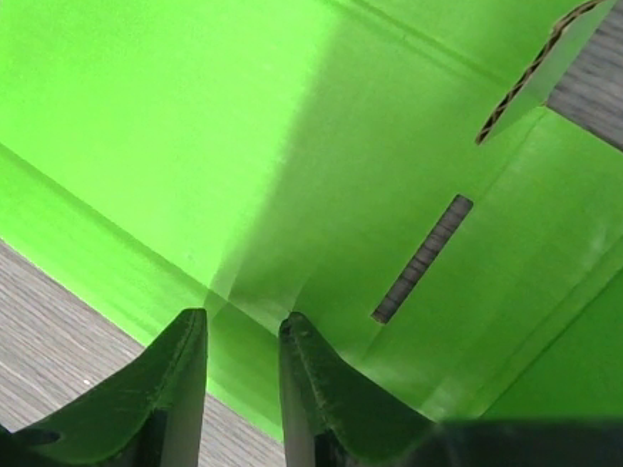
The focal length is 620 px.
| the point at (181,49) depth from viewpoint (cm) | 13.4 |
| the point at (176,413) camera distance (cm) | 9.0 |
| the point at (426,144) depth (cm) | 12.2 |
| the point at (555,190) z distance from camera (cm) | 11.7 |
